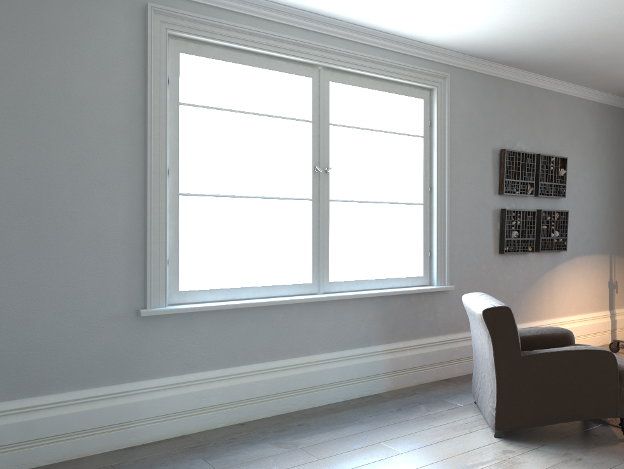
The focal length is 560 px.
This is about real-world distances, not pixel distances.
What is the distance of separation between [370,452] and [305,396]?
2.79 feet

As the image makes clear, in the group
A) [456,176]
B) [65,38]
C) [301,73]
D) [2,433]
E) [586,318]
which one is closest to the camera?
[2,433]

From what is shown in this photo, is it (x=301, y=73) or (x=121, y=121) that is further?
(x=301, y=73)

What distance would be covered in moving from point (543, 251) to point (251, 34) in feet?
11.5

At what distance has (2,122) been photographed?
2886mm

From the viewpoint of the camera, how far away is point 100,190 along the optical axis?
3.16 meters

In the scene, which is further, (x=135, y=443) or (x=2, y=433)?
(x=135, y=443)

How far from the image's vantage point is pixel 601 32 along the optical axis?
4.25 m

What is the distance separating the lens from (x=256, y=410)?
369 centimetres

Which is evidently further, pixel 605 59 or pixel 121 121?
pixel 605 59

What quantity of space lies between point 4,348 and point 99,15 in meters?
1.87

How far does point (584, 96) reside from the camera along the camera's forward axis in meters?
5.97

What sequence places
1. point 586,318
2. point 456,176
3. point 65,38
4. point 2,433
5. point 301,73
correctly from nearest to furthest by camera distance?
point 2,433, point 65,38, point 301,73, point 456,176, point 586,318

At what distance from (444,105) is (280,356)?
2488 millimetres

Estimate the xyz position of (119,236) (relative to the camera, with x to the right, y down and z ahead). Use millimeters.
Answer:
(-1100, 9, 3223)

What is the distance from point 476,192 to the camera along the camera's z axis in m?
4.99

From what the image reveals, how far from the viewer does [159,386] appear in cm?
334

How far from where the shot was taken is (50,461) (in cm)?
299

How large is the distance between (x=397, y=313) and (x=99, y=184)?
245 centimetres

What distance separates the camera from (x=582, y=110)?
596 cm

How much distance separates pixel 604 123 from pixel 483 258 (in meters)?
2.52

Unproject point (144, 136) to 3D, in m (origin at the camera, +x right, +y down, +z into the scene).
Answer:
(-0.98, -0.58, 3.30)

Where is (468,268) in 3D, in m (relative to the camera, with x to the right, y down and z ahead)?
(1.37, 0.30, 4.93)
